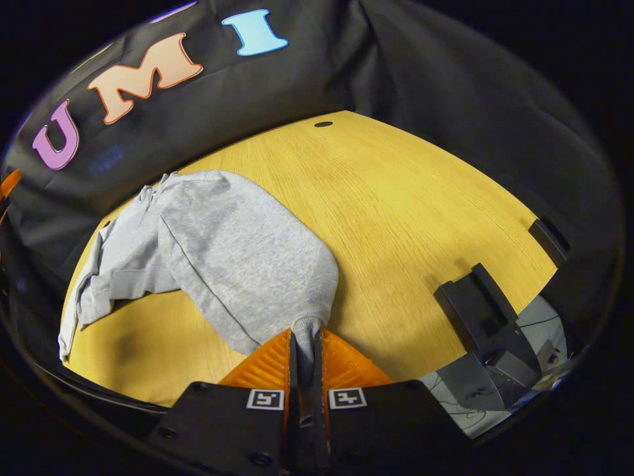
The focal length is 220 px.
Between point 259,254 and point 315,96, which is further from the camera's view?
point 315,96

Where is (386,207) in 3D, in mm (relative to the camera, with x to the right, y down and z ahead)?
(90, -45, 261)

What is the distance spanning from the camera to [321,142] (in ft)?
1.459

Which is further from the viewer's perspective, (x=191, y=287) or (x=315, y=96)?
(x=315, y=96)

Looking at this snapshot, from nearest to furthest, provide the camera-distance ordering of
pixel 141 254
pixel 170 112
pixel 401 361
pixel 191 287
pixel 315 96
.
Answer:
pixel 401 361 < pixel 191 287 < pixel 141 254 < pixel 170 112 < pixel 315 96

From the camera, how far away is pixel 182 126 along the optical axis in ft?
1.622

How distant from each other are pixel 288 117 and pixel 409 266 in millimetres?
662

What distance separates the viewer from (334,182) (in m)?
0.317

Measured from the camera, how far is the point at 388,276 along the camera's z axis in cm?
19.9

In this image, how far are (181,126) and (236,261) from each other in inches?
23.97

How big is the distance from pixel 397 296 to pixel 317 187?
0.703 ft

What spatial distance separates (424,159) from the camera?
0.325 m

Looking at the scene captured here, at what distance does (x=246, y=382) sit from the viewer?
7.1 centimetres

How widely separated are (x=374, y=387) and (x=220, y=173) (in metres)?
0.451

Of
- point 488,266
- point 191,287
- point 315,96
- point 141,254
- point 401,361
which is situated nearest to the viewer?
point 401,361

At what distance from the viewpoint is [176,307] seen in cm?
22.0

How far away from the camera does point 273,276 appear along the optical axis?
0.728ft

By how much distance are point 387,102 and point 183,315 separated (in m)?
0.945

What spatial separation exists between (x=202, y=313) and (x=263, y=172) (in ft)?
1.022

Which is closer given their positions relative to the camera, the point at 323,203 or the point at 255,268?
the point at 255,268

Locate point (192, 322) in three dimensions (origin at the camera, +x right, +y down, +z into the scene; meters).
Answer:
(-0.146, 0.114, 0.202)

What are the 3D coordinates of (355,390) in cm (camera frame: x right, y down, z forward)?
(1.6, 6.6, 6.1)

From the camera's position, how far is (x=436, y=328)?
15.4 cm
